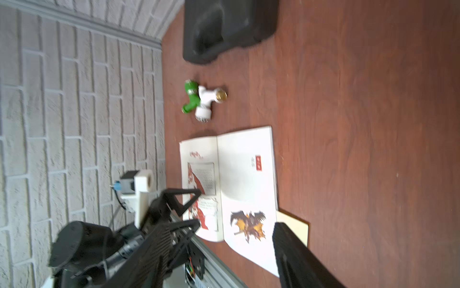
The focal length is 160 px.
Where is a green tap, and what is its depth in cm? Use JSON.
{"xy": [190, 85], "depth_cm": 44.4}
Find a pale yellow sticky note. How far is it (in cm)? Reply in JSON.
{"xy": [296, 225], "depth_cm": 24.6}
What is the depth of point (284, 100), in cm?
25.3
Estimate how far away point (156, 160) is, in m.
0.80
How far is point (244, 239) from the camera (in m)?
0.34
